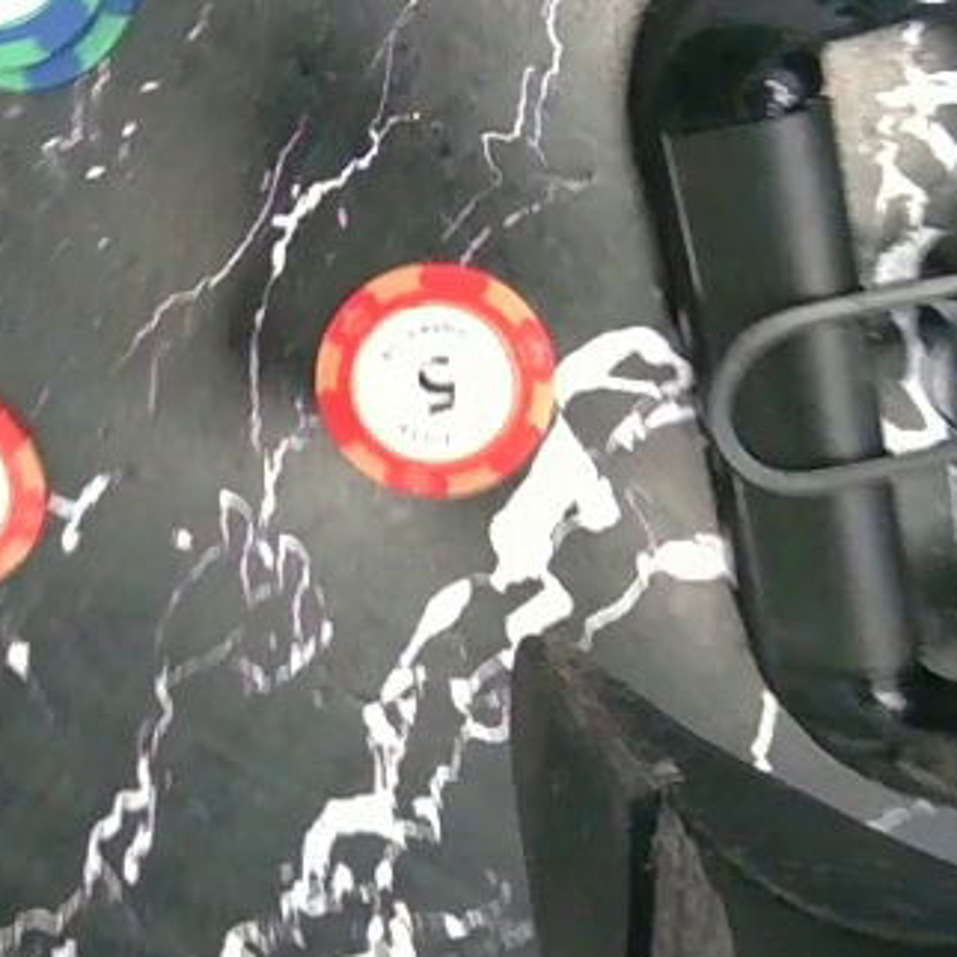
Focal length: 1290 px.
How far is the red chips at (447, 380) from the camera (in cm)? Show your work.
Real size ≈ 3.9 cm
Endpoints: (316, 380), (551, 380)
Apparent size = 551 − 316 = 235 px
Distance = focal length × real size ÷ apparent size = 1290 × 3.9 ÷ 235 = 21.4 cm
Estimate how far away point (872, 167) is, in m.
0.195
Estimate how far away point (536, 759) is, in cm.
13.4
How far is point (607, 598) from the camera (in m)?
0.228
